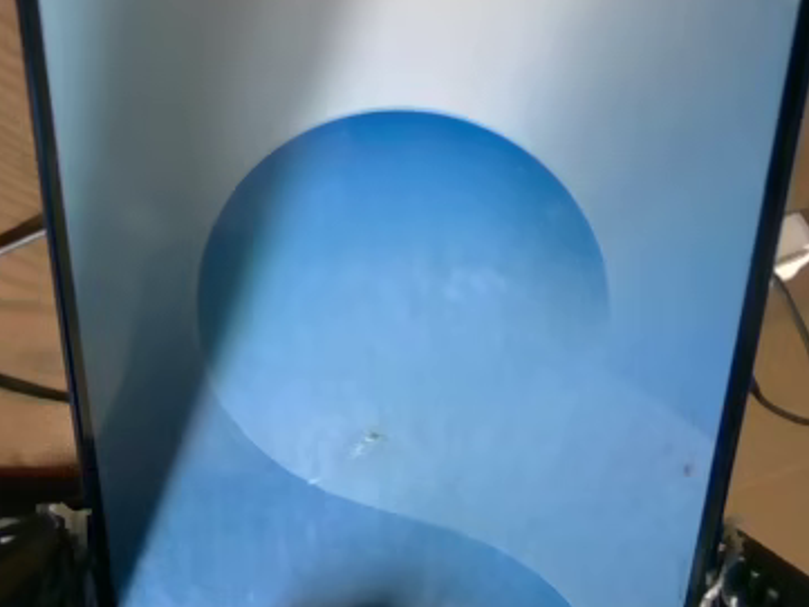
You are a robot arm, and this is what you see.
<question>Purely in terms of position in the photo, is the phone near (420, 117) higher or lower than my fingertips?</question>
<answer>higher</answer>
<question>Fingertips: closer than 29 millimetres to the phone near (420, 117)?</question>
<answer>no</answer>
